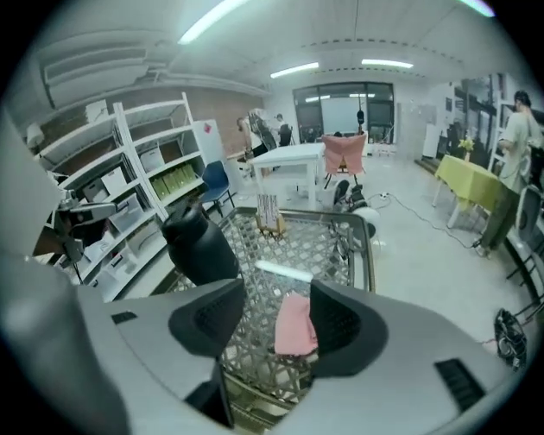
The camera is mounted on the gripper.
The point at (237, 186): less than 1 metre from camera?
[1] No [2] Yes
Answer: 1
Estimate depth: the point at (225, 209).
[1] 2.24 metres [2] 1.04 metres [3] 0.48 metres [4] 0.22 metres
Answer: 1
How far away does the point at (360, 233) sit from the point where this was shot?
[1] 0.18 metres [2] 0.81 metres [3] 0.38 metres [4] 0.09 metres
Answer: 3
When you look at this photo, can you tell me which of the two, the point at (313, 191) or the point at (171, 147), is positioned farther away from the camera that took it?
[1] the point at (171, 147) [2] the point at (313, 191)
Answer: 1
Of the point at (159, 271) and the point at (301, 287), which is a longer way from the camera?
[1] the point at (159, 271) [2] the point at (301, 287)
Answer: 1
